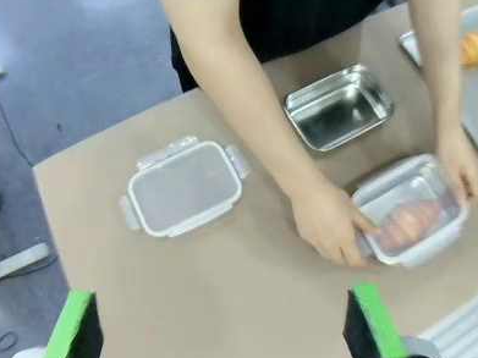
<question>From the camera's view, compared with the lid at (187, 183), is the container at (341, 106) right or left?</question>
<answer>right</answer>
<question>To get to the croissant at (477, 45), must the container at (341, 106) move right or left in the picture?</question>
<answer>right</answer>
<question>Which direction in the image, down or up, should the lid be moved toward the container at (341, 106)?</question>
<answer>up</answer>
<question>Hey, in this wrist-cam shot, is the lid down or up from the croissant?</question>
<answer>down</answer>
